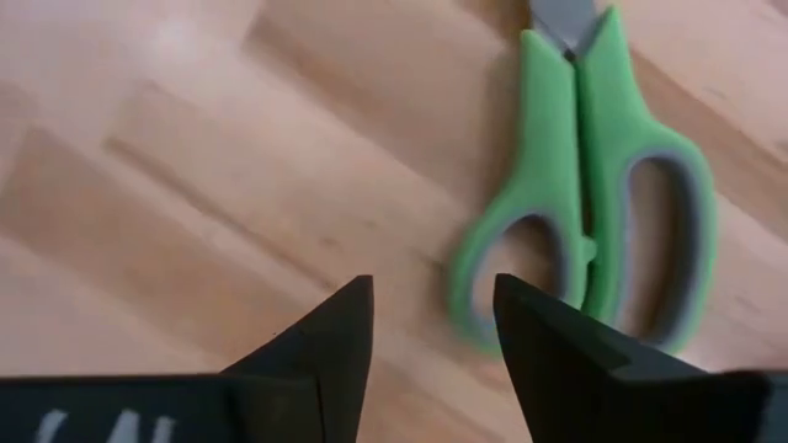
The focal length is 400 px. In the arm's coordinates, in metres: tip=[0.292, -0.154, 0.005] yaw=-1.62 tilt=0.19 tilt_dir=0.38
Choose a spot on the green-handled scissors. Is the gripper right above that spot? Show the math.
Green-handled scissors: pixel (591, 196)
Going straight down, the gripper lands at: (440, 277)
Gap right in the image ≈ 0.042 m
Gap up in the image ≈ 0.024 m
Image right, in the arm's axes = (cos(yaw), sin(yaw)) = (cos(-1.62), sin(-1.62)) = (-0.049, -0.999)
Image up, in the arm's axes = (-sin(yaw), cos(yaw)) = (0.999, -0.049)
Move = gap right × image right + gap up × image up = 0.042 × (-0.049, -0.999) + 0.024 × (0.999, -0.049) = (0.022, -0.043) m
Target = tip + move = (0.292, -0.154) + (0.022, -0.043) = (0.314, -0.197) m
Length of the move = √(0.022² + (-0.043)²) = 0.048 m
Lined up (within 0.02 m)? 0.048 ≥ 0.02, so no
